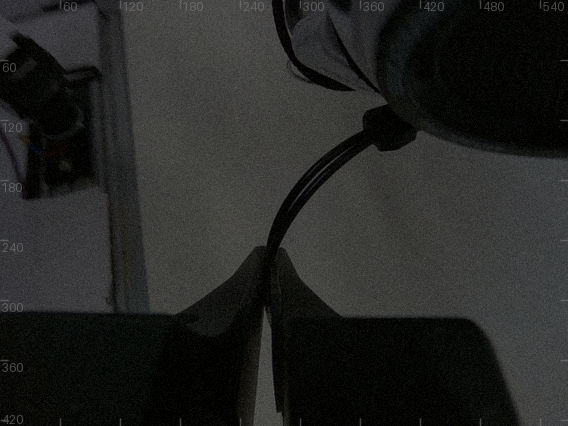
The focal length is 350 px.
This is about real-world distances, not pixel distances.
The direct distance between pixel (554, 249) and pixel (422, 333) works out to 47.6 cm.
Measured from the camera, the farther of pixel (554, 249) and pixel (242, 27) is pixel (242, 27).
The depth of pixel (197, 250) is 43.7 cm.
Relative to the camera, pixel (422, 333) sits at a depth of 3.3 cm.
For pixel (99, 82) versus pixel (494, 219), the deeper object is pixel (99, 82).
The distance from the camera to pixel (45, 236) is 46.3 cm.
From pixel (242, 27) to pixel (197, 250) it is 41.6 cm.
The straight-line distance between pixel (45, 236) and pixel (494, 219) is 58.1 cm.
